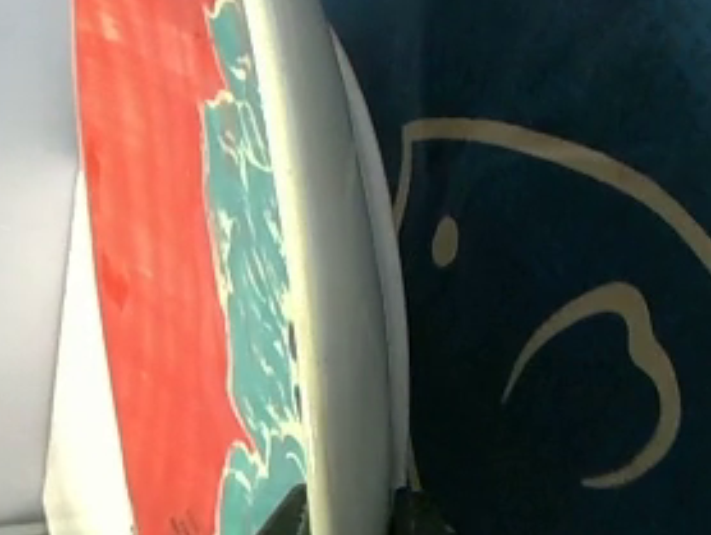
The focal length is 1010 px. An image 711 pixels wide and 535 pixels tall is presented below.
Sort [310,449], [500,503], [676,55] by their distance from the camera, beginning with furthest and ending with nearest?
[500,503] → [676,55] → [310,449]

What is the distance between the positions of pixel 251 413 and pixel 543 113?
0.09 m

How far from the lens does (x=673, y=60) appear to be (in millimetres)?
152

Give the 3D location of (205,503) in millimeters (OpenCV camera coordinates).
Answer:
(-38, 59, 249)

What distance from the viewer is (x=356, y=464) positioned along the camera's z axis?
0.349ft

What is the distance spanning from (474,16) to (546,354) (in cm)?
6.8

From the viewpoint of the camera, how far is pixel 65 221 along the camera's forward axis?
0.55 meters

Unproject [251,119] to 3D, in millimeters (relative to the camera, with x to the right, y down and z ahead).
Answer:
(-19, -27, 188)

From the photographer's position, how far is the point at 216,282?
223mm

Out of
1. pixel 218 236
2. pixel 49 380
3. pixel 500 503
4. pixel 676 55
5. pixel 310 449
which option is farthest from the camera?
pixel 49 380

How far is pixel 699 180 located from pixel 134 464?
191 mm

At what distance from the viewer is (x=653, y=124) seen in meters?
0.16

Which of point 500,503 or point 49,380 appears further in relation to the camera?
point 49,380

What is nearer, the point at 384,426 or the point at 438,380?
the point at 384,426

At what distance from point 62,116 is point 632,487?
0.41m

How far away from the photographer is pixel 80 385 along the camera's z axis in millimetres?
546

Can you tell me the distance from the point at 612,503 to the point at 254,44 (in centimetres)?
9.7

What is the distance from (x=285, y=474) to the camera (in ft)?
0.64

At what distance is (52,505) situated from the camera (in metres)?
0.64

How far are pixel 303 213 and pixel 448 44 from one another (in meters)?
0.11

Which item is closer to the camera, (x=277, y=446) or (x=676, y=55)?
(x=676, y=55)

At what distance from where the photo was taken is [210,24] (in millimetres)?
203

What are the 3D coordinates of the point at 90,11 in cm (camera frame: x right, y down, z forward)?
(-6.6, -6.4, 25.9)
